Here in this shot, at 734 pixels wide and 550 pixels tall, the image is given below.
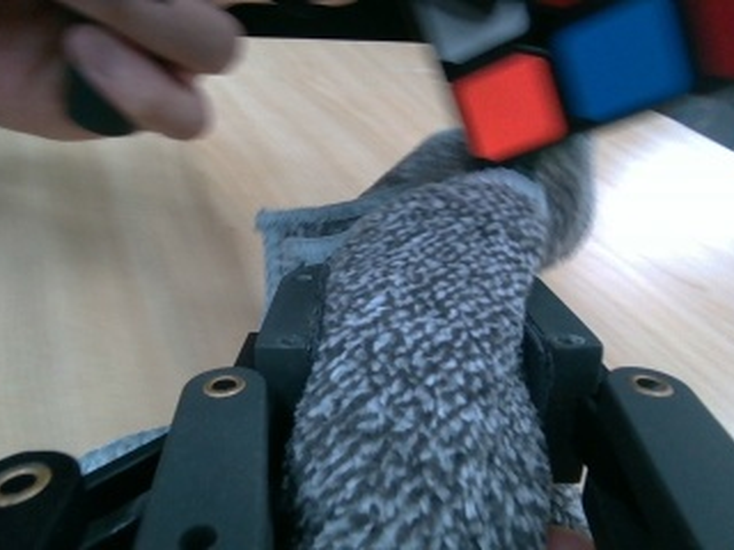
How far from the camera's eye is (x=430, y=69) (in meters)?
0.467

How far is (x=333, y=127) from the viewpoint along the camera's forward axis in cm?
33.6

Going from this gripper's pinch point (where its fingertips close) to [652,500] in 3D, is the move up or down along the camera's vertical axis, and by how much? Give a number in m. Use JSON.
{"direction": "down", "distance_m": 0.018}

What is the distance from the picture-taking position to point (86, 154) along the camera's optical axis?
0.843ft

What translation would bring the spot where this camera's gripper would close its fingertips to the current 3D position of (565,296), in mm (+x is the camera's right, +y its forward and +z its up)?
(88, 129, -4)

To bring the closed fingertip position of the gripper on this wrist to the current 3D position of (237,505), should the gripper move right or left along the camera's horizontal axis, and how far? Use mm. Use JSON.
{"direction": "left", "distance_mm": 22}

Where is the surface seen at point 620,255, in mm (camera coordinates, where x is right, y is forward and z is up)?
(143, 281, 11)

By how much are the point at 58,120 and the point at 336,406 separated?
147 millimetres

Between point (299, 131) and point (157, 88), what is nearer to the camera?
point (157, 88)

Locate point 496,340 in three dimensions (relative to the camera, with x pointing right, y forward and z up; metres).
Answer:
(0.018, 0.070, -0.009)

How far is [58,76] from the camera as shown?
0.484ft

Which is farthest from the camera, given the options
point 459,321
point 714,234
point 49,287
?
point 714,234

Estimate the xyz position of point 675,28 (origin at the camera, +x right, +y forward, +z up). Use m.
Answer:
(0.046, 0.073, 0.037)

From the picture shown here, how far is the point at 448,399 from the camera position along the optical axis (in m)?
0.062

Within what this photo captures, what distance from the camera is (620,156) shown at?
15.42 inches

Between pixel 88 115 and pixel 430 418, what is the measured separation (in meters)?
0.148

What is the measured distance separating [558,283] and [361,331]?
20.3 cm

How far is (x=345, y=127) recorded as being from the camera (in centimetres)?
33.9

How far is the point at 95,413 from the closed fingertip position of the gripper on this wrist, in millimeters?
107

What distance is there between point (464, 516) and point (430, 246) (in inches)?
1.51

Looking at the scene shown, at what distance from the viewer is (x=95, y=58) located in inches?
5.43

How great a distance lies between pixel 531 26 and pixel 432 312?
0.165 feet

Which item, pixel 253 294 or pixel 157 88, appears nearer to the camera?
pixel 157 88

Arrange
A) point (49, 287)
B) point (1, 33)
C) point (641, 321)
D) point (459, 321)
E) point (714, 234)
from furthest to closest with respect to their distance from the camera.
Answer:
point (714, 234), point (641, 321), point (49, 287), point (1, 33), point (459, 321)

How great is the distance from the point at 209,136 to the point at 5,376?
18.2 centimetres

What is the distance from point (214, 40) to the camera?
0.142m

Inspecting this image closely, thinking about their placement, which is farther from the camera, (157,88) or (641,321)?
(641,321)
